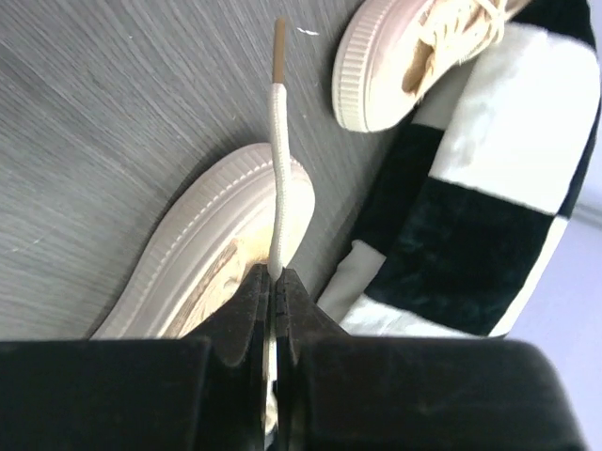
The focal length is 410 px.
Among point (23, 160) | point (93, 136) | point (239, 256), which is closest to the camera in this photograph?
point (23, 160)

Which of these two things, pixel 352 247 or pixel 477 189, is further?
pixel 352 247

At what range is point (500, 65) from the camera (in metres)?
0.383

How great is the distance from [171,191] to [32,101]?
0.296 ft

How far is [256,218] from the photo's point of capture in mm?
226

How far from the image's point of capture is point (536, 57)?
14.86 inches

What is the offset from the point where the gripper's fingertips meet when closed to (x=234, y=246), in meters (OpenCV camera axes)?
(-0.026, -0.007, 0.075)

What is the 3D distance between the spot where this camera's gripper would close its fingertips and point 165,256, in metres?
0.091

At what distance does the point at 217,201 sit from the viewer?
217 millimetres

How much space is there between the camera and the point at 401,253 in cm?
42.9

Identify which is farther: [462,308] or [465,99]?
[462,308]

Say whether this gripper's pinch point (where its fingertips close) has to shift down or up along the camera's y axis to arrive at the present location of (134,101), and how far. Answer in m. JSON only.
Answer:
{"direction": "up", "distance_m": 0.077}

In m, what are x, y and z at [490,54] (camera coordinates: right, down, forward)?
(0.174, -0.157, 0.384)

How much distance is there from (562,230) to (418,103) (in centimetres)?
20.5

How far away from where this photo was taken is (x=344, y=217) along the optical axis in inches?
18.15

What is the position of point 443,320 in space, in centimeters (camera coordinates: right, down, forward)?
(15.0, 10.1, 43.8)

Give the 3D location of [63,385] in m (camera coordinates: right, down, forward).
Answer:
(-0.019, 0.013, 0.031)

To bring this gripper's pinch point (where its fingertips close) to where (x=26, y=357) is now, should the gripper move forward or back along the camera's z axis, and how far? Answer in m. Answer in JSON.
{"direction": "back", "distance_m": 0.117}

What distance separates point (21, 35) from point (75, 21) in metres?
0.021

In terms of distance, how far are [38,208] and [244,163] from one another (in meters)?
0.105

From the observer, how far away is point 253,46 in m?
0.235

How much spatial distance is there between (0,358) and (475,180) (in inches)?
16.66

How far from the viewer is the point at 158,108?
20.1 cm

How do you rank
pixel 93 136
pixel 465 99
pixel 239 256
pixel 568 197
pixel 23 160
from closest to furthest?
pixel 23 160
pixel 93 136
pixel 239 256
pixel 465 99
pixel 568 197

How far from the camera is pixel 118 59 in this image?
17.4 centimetres

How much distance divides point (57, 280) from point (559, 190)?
17.27 inches

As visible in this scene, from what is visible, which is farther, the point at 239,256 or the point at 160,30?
the point at 239,256
